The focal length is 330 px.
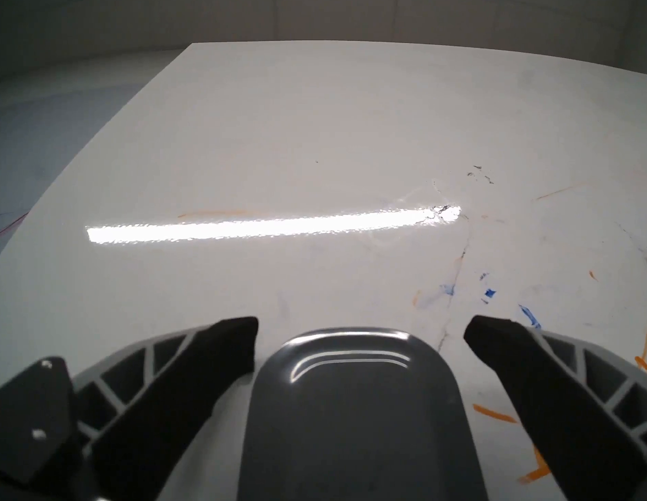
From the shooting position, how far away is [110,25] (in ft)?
4.663

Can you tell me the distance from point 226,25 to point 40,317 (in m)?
1.775

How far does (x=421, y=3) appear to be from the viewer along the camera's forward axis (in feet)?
4.726

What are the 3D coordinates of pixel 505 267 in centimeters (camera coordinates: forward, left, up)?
(14.1, -8.2, -0.8)

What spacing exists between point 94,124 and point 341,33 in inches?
47.01

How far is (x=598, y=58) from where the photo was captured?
5.271 feet

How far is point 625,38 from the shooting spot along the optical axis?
1.509 m

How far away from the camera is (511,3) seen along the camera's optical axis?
1431 mm

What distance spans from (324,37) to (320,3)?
6.11 inches

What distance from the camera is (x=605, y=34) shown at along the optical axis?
1505 millimetres

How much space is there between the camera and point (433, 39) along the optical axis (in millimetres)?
1553

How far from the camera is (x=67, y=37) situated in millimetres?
1425

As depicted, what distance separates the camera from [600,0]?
1.376m

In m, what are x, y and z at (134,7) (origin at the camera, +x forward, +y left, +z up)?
(1.381, 0.917, 1.130)

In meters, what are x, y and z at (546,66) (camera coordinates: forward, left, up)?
(0.406, -0.320, 0.268)

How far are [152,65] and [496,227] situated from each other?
1.661 metres
